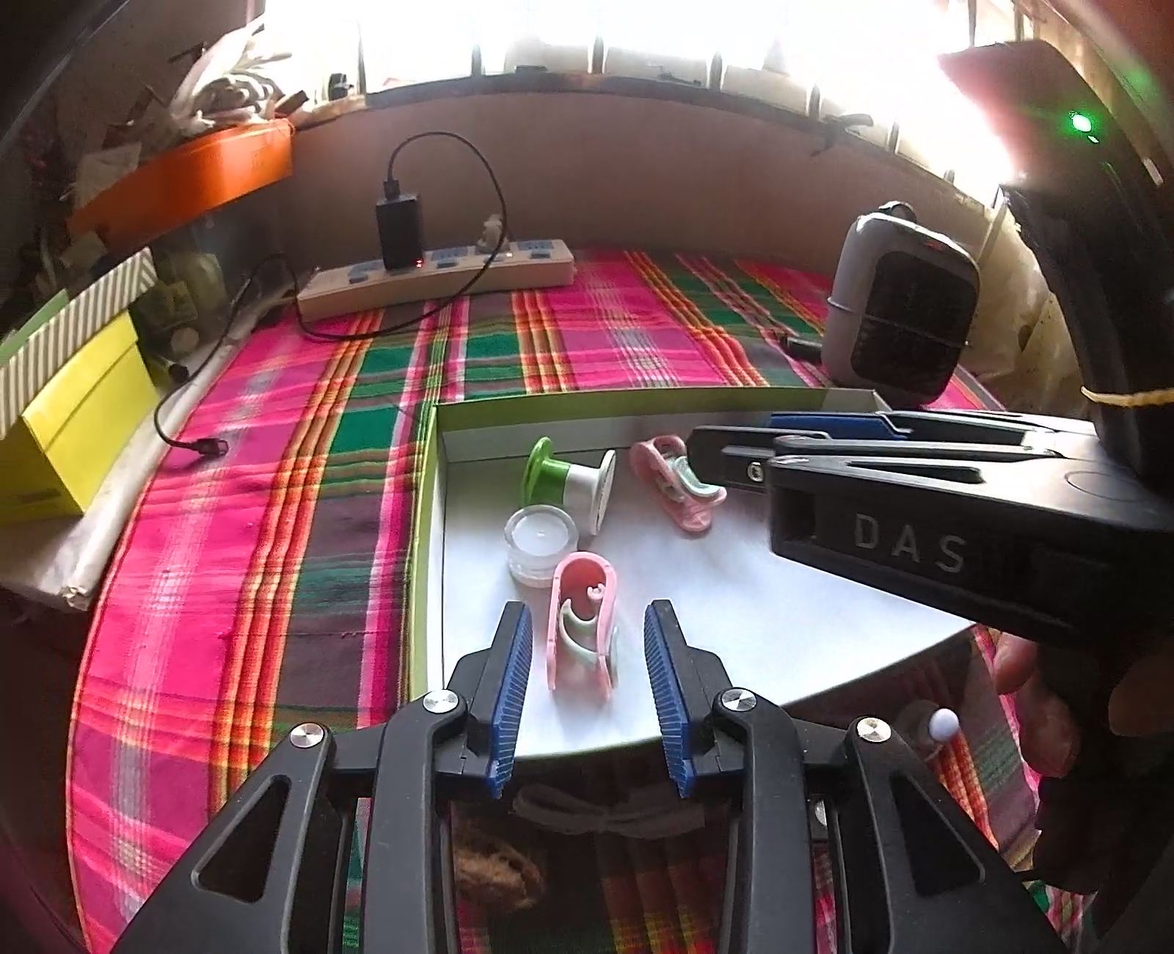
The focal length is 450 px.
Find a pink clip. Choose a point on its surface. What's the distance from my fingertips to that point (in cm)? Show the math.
Where the fingertips would meet: at (585, 616), depth ~ 13.1 cm
Pink clip: at (658, 461), depth ~ 18.9 cm
Forward = object depth - fingertip depth = 18.9 - 13.1 = 5.8 cm
Right of the fingertips ~ 3.1 cm
Down from the fingertips ~ -5.0 cm
Distance = sqrt(forward**2 + right**2 + down**2) = sqrt(5.8**2 + 3.1**2 + (-5.0)**2) = 8.3 cm
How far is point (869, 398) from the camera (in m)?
0.222
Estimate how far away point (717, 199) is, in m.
0.448
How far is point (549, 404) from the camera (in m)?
0.197
